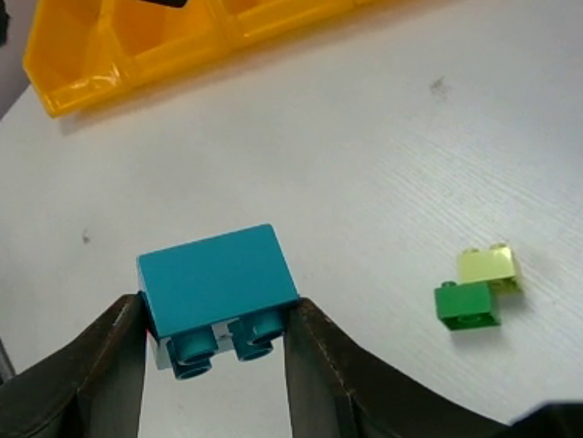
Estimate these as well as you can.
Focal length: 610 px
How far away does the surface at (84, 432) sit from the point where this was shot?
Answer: 0.081 metres
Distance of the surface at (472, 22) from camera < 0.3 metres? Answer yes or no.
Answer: no
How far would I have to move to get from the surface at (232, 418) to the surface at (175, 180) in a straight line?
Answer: 0.231 metres
